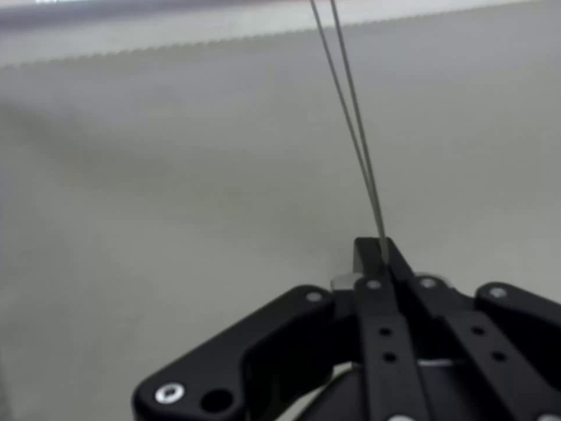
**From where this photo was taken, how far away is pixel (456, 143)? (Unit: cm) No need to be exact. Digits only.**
19

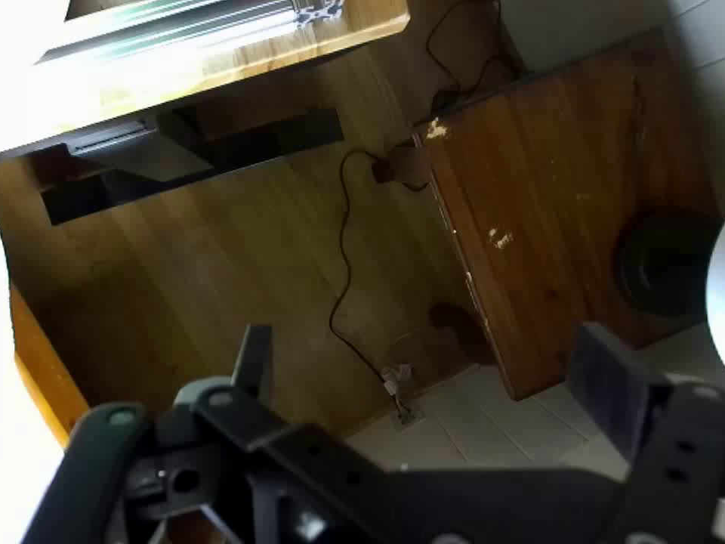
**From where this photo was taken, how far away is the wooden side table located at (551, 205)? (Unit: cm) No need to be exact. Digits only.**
75

